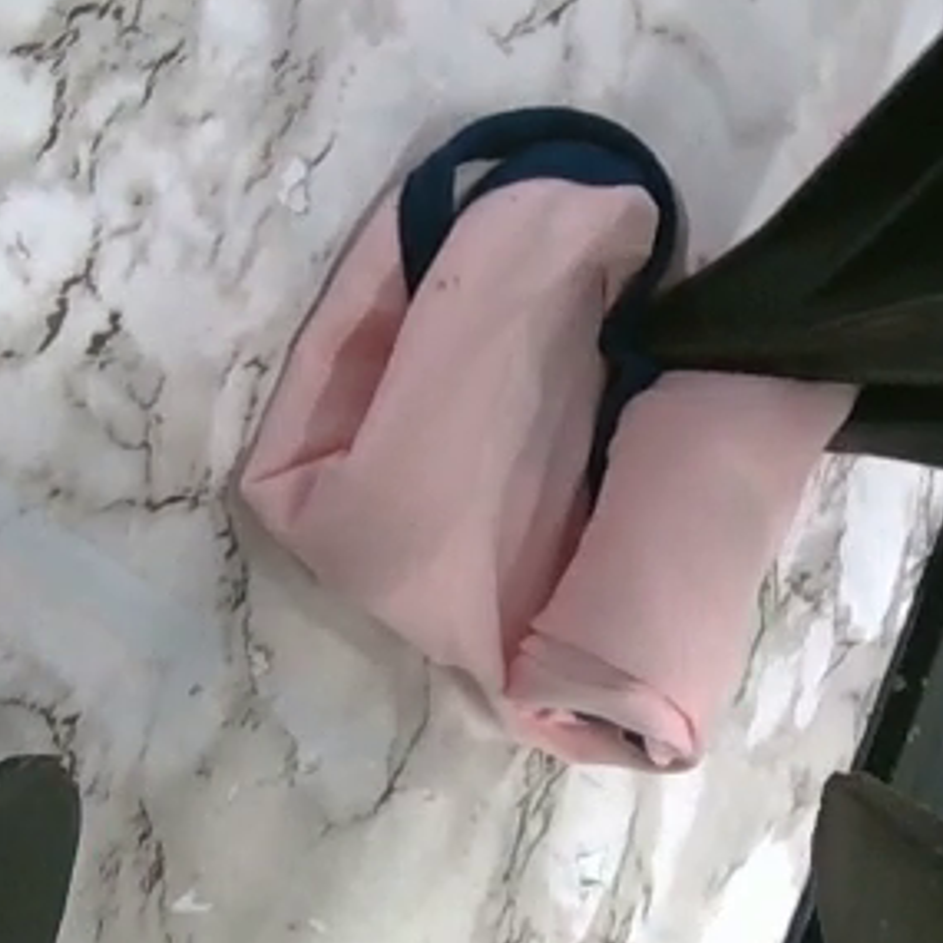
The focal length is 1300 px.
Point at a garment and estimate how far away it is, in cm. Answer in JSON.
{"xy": [560, 514], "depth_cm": 20.8}
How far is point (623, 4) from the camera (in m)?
0.226
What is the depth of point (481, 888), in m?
0.232
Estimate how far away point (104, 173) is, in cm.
16.0
